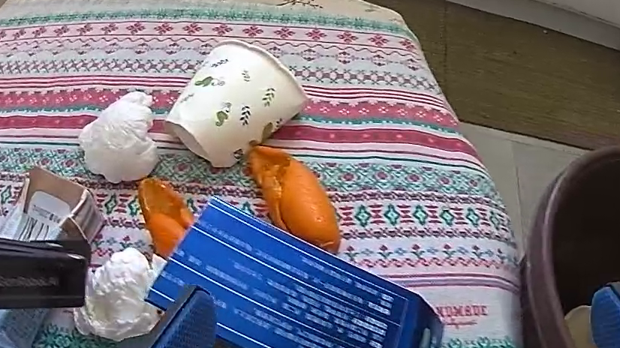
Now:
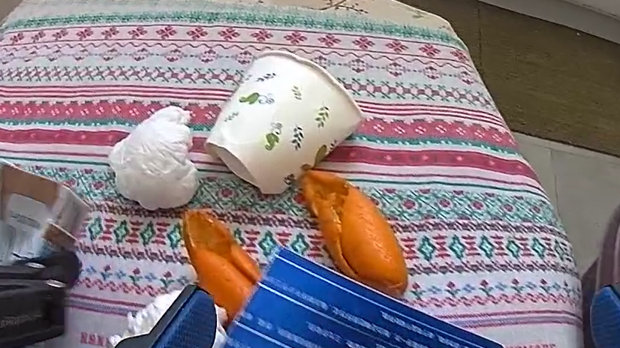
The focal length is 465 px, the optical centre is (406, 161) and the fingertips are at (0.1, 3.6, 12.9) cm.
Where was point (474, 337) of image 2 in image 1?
[393, 287]
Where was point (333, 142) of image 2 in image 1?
[279, 120]
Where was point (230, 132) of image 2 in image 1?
[184, 111]
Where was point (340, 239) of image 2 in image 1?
[279, 204]
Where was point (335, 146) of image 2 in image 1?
[281, 124]
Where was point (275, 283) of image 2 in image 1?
[207, 226]
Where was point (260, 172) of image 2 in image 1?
[211, 147]
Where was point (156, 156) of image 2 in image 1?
[119, 132]
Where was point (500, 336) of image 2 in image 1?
[427, 294]
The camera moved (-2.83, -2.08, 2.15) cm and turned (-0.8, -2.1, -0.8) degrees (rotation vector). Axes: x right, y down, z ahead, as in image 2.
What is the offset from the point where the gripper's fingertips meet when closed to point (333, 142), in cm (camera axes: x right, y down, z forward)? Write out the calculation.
In image 1: (279, 120)
Lens distortion: too large to triangulate
Estimated depth ≈ 28.0 cm
Right of the camera = (x - centre x) · depth / focal length = (333 - 406) · 28.0 / 465 = -4.4 cm
Down from the camera = (y - centre y) · depth / focal length = (142 - 161) · 28.0 / 465 = -1.1 cm
Offset = (right, down, depth) - fingertips = (-4.4, -1.1, 28.0) - (0.1, 3.6, 12.9) = (-4.5, -4.7, 15.1) cm
Between the fingers? no
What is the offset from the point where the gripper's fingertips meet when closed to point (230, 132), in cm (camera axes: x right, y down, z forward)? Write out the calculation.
In image 1: (184, 111)
Lens distortion: too large to triangulate
Estimated depth ≈ 25.1 cm
Right of the camera ≈ -10.1 cm
Down from the camera ≈ -1.7 cm
Offset = (right, down, depth) - fingertips = (-10.1, -1.7, 25.1) - (0.1, 3.6, 12.9) = (-10.2, -5.3, 12.2) cm
Between the fingers? no
